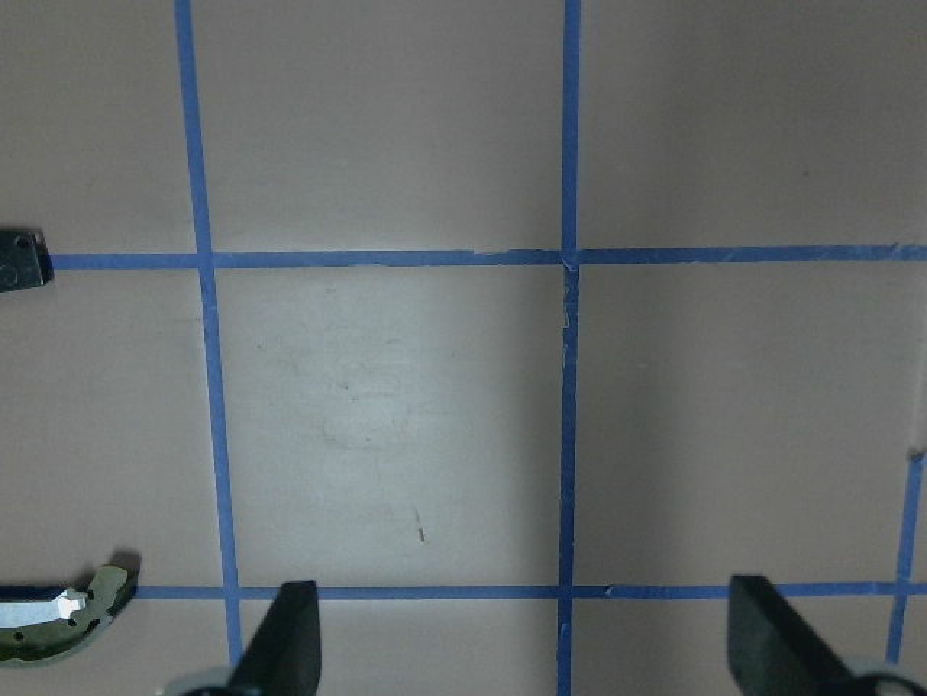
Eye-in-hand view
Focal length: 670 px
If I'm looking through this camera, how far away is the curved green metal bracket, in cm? 47.2
